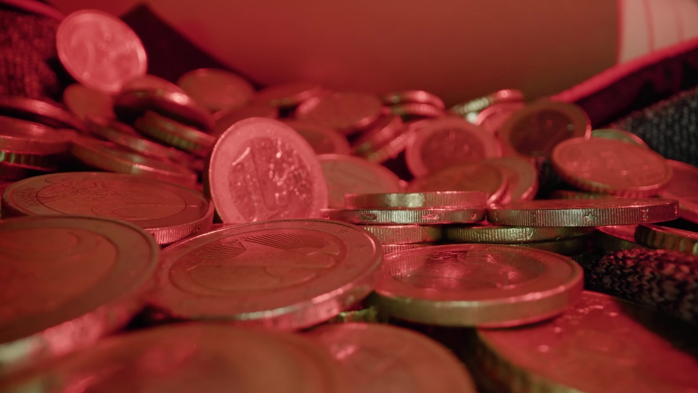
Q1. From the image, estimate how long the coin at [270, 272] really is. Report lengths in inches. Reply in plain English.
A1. around 1 inch

